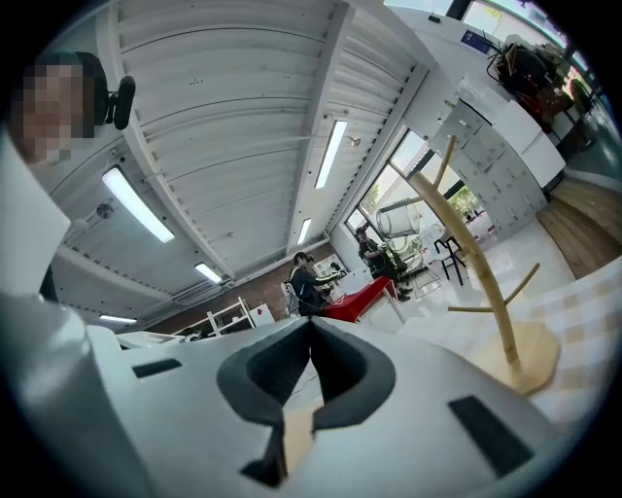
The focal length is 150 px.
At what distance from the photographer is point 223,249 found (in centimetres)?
309.1

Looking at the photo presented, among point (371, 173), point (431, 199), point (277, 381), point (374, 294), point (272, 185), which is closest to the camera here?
point (277, 381)

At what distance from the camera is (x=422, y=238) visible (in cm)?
245.5

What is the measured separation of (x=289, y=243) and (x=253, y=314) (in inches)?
90.33

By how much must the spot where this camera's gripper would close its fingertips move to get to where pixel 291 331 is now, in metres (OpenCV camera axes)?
(-0.005, 0.003, -0.019)

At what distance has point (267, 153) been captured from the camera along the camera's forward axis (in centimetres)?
180.6

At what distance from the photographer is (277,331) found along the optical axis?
0.09 m

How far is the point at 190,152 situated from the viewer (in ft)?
3.94

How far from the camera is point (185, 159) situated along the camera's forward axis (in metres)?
1.21

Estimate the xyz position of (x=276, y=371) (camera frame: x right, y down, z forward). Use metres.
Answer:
(-0.020, 0.076, 0.072)

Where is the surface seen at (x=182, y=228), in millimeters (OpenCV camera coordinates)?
(-1882, -267, 1768)

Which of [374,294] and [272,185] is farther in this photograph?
[272,185]

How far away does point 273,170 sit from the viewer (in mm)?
2129

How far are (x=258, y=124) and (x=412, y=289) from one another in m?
3.68

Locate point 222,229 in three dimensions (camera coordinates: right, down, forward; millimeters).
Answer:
(-1668, -326, 2560)

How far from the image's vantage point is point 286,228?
12.752ft

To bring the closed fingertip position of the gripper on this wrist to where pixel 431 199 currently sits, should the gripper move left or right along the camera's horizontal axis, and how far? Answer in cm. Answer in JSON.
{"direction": "right", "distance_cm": 16.3}

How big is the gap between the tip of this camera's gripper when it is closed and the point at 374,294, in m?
1.58

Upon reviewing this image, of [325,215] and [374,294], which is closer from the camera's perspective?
[374,294]

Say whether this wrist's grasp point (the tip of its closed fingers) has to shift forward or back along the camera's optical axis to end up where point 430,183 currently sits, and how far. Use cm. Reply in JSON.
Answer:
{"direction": "forward", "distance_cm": 4.2}

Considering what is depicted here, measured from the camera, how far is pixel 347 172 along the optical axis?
10.543 feet

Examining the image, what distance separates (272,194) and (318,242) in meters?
3.10

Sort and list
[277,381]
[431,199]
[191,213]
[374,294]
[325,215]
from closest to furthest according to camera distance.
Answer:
[277,381] → [431,199] → [374,294] → [191,213] → [325,215]

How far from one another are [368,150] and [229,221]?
10.905 ft

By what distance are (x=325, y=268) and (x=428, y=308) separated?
11.565 ft

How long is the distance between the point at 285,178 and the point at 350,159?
153.8 cm

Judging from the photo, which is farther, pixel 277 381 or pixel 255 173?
pixel 255 173
